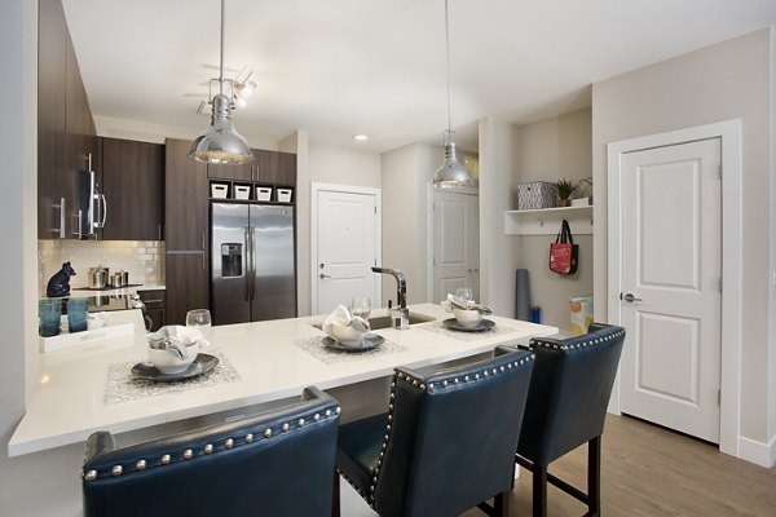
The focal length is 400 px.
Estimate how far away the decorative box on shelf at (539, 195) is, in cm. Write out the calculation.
Edge pixels: (517, 194), (557, 194)
Physical span ≈ 38.7 cm
Span in the image = 557 - 517 = 40 px
Depth = focal length * physical span / span in the image = 400 * 38.7 / 40 = 387.0 cm
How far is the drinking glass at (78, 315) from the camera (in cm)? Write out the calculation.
Edge pixels: (77, 297), (77, 332)
Physical span ≈ 15.8 cm
Span in the image = 332 - 297 = 35 px
Depth = focal length * physical span / span in the image = 400 * 15.8 / 35 = 180.6 cm
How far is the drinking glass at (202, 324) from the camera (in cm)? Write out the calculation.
Edge pixels: (204, 308), (204, 338)
Physical span ≈ 11.5 cm
Span in the image = 338 - 308 = 30 px
Depth = focal length * physical span / span in the image = 400 * 11.5 / 30 = 153.3 cm
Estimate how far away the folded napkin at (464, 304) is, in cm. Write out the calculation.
Edge pixels: (442, 302), (492, 311)
Physical span ≈ 25.8 cm
Span in the image = sqrt((492 - 442)^2 + (311 - 302)^2) = 51 px
Depth = focal length * physical span / span in the image = 400 * 25.8 / 51 = 202.4 cm
